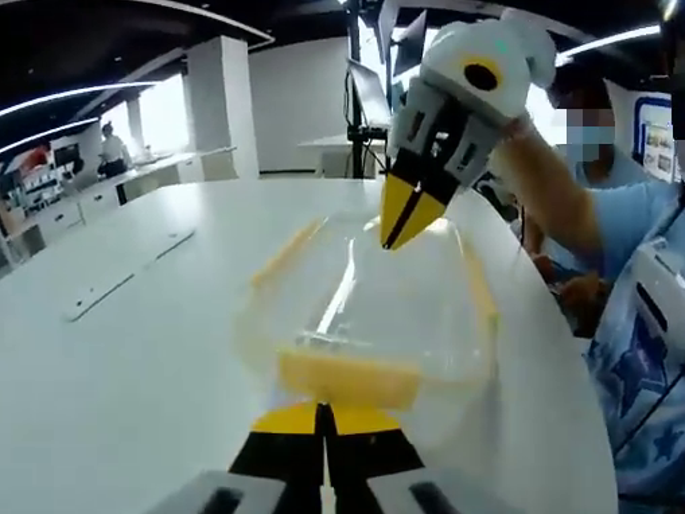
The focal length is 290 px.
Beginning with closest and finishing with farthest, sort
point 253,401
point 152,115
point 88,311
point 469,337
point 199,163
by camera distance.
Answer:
1. point 253,401
2. point 469,337
3. point 88,311
4. point 199,163
5. point 152,115

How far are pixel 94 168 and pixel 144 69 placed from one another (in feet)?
7.424

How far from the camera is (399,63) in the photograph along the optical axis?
1.482m

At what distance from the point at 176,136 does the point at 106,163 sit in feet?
5.608

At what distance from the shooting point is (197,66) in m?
3.459

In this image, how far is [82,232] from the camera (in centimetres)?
59.5

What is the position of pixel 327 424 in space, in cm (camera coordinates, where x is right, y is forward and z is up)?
(-0.5, 9.5, -6.4)

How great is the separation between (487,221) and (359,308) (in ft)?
1.201

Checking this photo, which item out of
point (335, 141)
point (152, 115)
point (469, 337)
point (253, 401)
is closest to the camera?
point (253, 401)

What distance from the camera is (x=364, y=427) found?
81 millimetres

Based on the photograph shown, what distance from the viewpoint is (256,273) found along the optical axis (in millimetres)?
340

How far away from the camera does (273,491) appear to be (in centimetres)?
4.6

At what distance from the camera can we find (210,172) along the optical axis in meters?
4.104

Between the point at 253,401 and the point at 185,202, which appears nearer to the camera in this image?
the point at 253,401

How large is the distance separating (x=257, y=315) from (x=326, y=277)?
0.095 meters

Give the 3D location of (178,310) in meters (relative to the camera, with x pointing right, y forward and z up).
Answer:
(-0.181, 0.272, -0.058)

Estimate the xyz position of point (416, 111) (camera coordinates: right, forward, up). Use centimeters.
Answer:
(5.7, 18.7, 10.9)

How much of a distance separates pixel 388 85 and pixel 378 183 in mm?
1130

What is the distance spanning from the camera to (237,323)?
0.256 metres

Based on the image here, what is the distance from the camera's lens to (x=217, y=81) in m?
3.531

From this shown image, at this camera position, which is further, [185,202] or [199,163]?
[199,163]

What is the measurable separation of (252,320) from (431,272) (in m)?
0.213

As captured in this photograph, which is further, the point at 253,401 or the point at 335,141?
the point at 335,141
